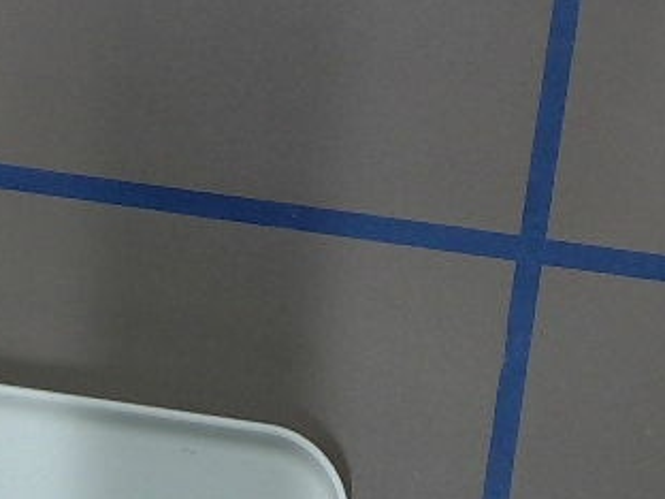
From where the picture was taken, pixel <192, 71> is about 0.387 metres away.
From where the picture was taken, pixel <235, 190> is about 0.389 metres away.
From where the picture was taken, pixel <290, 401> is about 0.391 metres away.
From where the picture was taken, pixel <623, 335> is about 0.385 metres away.
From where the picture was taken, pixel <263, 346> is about 0.391 metres away.
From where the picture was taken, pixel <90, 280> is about 0.393 metres away.
